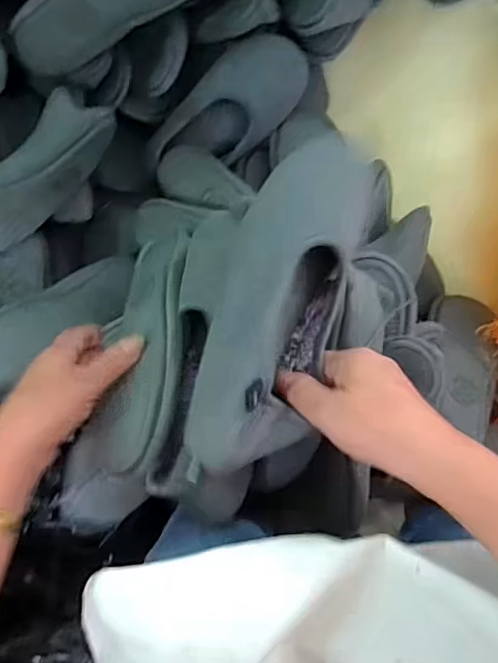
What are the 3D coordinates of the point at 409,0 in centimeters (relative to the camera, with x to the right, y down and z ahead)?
(21.8, -45.1, 74.5)

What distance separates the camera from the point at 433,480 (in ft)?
1.02

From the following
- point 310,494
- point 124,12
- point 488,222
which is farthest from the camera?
point 488,222

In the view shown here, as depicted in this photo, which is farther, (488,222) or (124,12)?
(488,222)

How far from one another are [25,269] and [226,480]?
1.256ft

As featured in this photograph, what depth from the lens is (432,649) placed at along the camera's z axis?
12.24 inches

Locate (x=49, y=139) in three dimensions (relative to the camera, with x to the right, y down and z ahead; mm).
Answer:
(-205, -196, 552)

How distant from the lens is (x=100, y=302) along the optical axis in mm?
605

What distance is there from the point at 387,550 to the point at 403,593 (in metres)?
0.03

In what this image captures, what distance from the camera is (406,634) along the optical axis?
1.045 ft

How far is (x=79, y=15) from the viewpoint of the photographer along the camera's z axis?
21.14 inches

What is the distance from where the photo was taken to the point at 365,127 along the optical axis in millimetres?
787

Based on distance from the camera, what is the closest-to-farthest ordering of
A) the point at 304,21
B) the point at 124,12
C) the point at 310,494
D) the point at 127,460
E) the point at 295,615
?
the point at 295,615 → the point at 127,460 → the point at 310,494 → the point at 124,12 → the point at 304,21

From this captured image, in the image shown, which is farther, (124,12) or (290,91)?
(290,91)

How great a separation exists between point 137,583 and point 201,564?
0.124 feet

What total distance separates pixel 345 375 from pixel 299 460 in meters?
0.10

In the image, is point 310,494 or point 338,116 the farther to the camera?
point 338,116

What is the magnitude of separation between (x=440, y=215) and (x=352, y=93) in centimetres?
21.8

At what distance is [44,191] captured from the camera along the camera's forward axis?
0.57 m

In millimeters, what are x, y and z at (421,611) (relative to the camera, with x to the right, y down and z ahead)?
(101, 164, 316)

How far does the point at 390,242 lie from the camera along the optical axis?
0.57 m

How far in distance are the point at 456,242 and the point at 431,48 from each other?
10.43 inches

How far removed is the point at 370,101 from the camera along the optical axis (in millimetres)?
780
